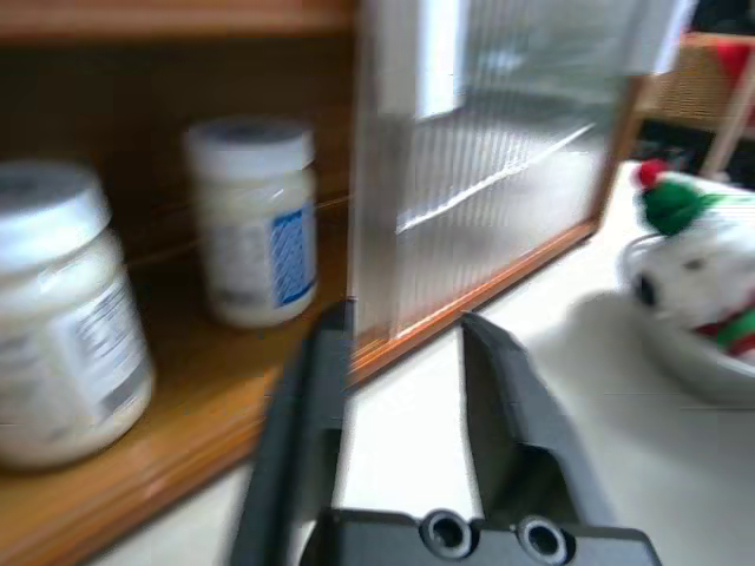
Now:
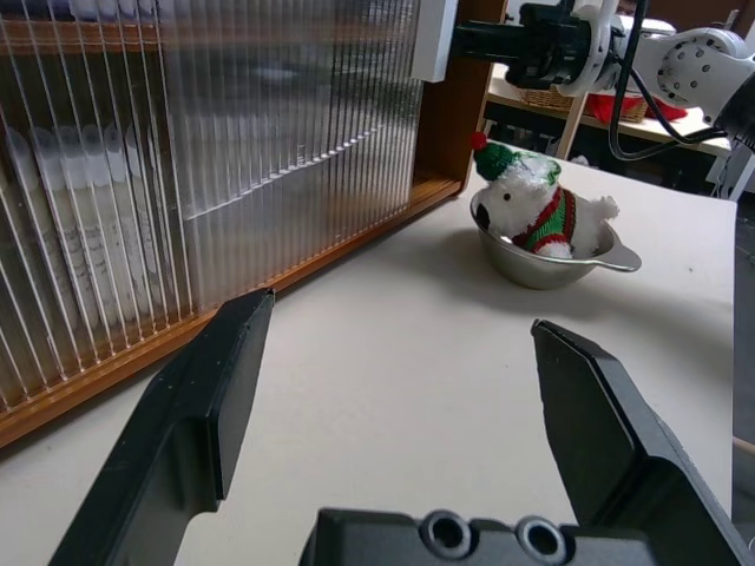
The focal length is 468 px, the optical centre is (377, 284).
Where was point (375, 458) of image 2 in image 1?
out of view
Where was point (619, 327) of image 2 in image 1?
out of view
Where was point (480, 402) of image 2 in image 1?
out of view
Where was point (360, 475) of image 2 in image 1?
out of view
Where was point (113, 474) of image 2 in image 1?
on the gripper
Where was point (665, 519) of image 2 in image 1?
on the gripper
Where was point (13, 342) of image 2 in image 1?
out of view
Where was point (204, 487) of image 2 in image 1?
on the gripper
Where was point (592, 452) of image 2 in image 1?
on the gripper
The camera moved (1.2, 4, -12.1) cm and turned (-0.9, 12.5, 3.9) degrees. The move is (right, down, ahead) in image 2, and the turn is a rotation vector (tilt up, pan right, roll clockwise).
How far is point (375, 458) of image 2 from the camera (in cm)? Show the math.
Same point in image 1: out of view, so can't triangulate
Estimated depth ≈ 22.2 cm
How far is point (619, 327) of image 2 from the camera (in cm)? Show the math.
Same point in image 1: out of view, so can't triangulate
Estimated depth ≈ 33.6 cm
